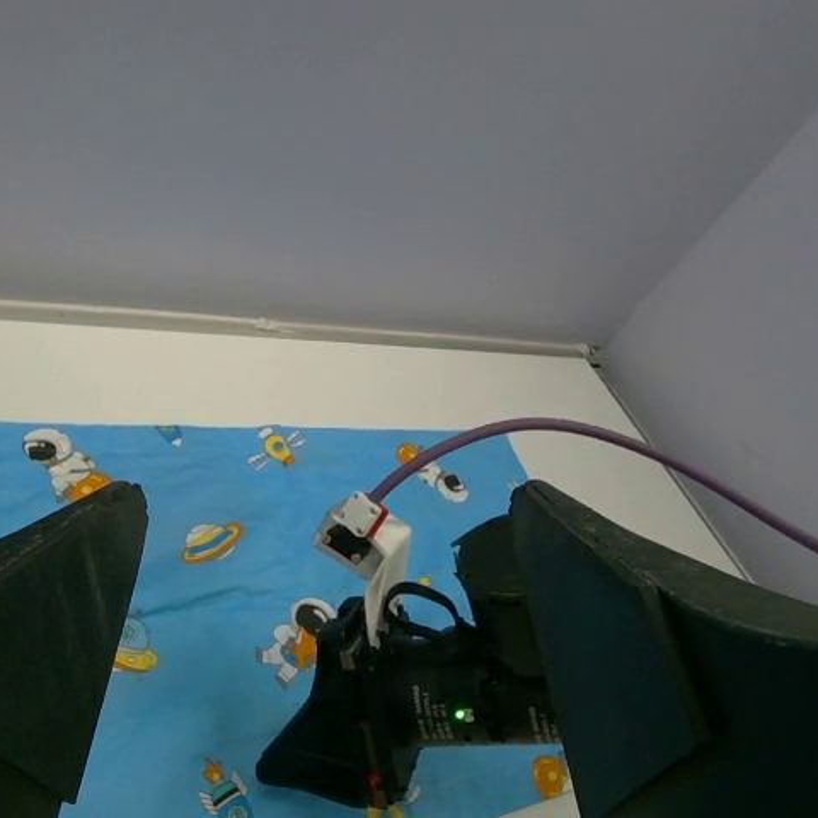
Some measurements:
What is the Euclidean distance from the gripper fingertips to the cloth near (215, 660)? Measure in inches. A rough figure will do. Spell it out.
fourteen inches

